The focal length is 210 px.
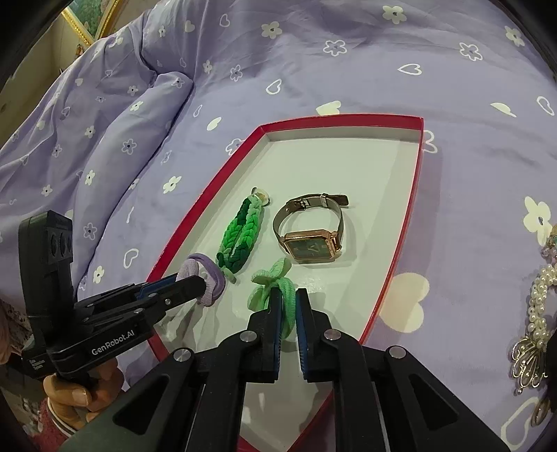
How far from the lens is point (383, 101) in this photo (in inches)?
8.06

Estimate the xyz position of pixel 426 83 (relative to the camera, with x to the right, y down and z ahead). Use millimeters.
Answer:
(183, -198, 172)

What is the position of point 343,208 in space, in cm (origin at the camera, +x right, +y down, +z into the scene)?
(4.9, -2.4, 16.6)

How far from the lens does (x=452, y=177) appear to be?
0.131 metres

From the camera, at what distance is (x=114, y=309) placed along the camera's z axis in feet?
0.357

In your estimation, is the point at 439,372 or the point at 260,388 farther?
the point at 260,388

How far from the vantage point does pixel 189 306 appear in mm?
186

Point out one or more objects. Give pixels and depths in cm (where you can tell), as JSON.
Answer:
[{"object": "mint-green hair tie", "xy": [270, 275]}, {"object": "braided green bracelet", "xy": [240, 233]}, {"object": "gold square-faced watch", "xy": [310, 243], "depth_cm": 14.1}, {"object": "shallow red-rimmed tray", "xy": [411, 195], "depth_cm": 11.8}, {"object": "purple knotted hair tie", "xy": [213, 287]}]

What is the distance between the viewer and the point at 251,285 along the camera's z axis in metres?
0.168

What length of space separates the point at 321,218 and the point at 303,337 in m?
0.110

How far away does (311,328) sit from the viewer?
8.5cm

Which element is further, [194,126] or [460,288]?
[194,126]

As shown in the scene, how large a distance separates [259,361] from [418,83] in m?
0.323

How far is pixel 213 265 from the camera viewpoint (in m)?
0.182

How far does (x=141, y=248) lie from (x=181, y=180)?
0.131 m

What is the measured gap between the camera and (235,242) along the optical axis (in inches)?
7.48

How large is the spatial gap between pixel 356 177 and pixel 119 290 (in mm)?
246

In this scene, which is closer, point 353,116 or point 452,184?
point 452,184
